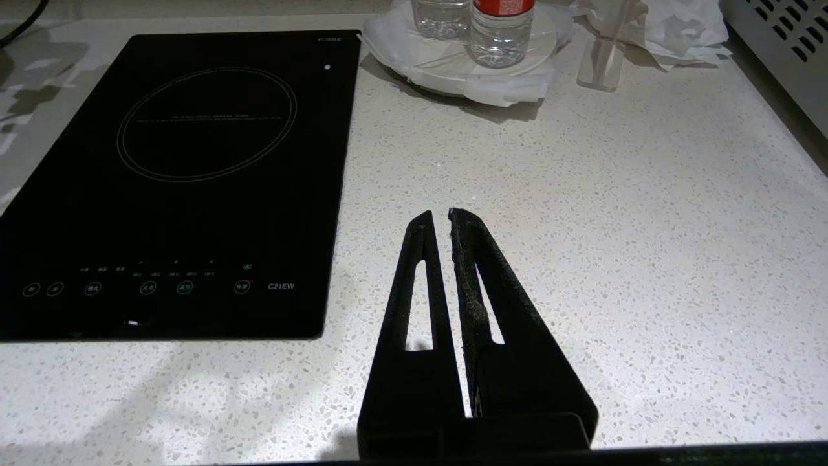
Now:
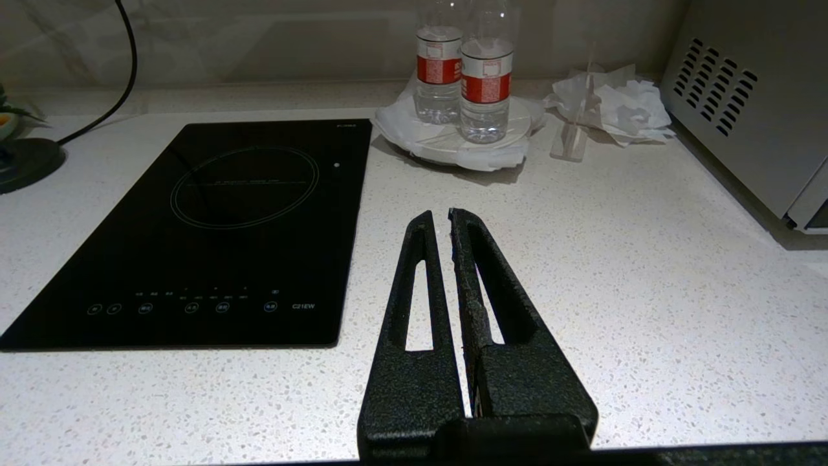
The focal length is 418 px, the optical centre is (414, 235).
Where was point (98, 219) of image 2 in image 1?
[30, 166]
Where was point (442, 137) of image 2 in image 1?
[447, 59]
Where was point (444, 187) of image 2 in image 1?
[449, 124]
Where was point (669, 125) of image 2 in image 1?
[725, 42]
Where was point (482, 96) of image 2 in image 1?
[501, 6]
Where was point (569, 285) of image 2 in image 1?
[597, 258]
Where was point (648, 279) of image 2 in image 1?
[690, 250]
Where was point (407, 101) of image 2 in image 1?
[404, 8]
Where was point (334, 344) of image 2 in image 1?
[318, 335]
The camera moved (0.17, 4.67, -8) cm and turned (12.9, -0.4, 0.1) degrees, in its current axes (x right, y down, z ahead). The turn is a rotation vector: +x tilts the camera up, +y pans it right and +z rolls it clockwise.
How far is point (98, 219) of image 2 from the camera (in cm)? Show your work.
In image 1: (30, 166)
Lens distortion: small
With the camera's turn undone = (30, 166) rotated by (-12.9, 0.4, -0.1) degrees = (40, 262)
Parallax in x = 40 - 98 = -58 px
Pixels from centre = 40 - 414 = -374 px
Depth = (focal length × move right - pixels from centre × move ahead) / parallax = (418 × 0.17 - (-374) × (-8)) / (-58) = (71.06 - 2992) / (-58) = -2920.94 / (-58) = 50.4 cm
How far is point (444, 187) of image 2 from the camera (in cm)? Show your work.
In image 1: (449, 124)
Lens distortion: small
With the camera's turn undone = (449, 124) rotated by (-12.9, 0.4, -0.1) degrees = (451, 221)
Parallax in y = 221 - 187 = 34 px
Pixels from centre = 221 - 235 = -14 px
Depth = (focal length × move down - pixels from centre × move ahead) / parallax = (418 × 4.67 - (-14) × (-8)) / 34 = (1952.06 - 112) / 34 = 1840.06 / 34 = 54.1 cm
